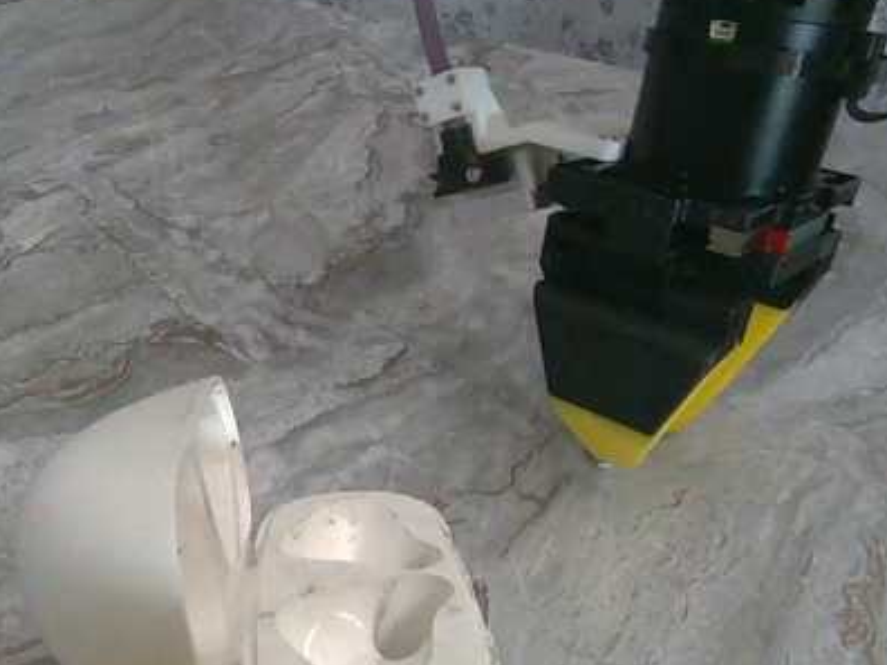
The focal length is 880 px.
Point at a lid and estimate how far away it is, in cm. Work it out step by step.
Position in the image: (135, 520)
Opposite edges: (18, 538), (246, 552)
Span in the image = sqrt((246 - 18)^2 + (552 - 538)^2) = 228 px
Physical span: about 1.9 cm
Depth = focal length * physical span / span in the image = 880 * 1.9 / 228 = 7.3 cm
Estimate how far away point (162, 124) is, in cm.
51.1
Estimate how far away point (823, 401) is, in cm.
35.7
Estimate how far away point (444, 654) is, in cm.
6.7
